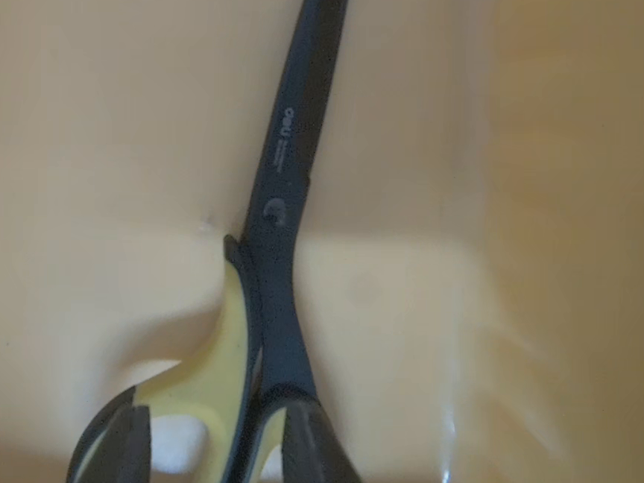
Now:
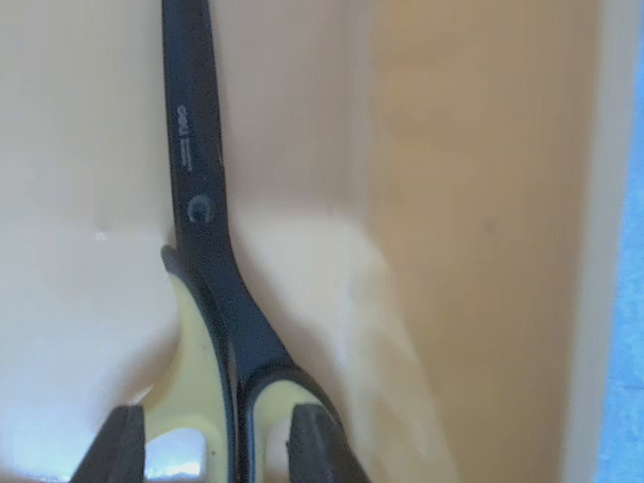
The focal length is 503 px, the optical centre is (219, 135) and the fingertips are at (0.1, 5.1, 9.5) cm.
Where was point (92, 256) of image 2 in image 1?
[182, 251]
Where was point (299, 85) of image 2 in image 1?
[404, 83]
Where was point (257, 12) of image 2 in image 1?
[367, 10]
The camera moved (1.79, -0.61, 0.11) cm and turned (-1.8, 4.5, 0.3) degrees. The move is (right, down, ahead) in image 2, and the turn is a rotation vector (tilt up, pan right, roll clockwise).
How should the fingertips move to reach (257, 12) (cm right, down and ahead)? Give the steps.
In image 1: (367, 10)
Lens distortion: small
With the camera's turn undone = (367, 10) rotated by (1.8, -4.5, -0.3) degrees = (325, -5)
Shift in x = 325 − 257 = 68 px
Pixels from centre = 325 − 219 = 106 px
Depth = (focal length × move right − pixels from centre × move ahead) / shift = (503 × 1.79 − 106 × 0.11) / 68 = (900.37 − 11.66) / 68 = 888.71 / 68 = 13.1 cm
Right of the camera ≈ 1.0 cm
Down from the camera ≈ -3.0 cm
Offset = (right, down, depth) − fingertips = (1.0, -3.0, 13.1) − (0.1, 5.1, 9.5) = (0.9, -8.1, 3.6) cm
If I closed now, would that point be between the fingertips? no
